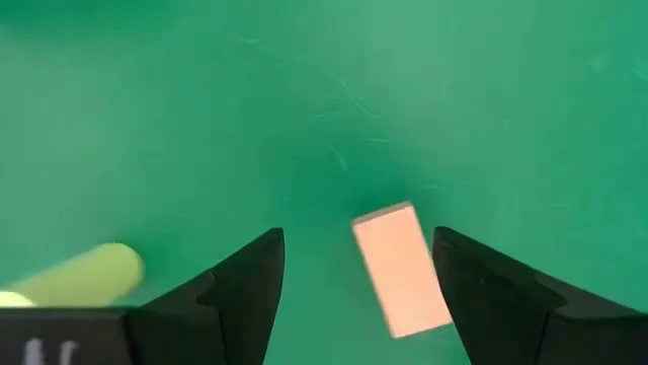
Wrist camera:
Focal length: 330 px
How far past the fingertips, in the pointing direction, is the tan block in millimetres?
38
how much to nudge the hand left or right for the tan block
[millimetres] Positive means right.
26
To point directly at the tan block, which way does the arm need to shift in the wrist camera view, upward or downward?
down
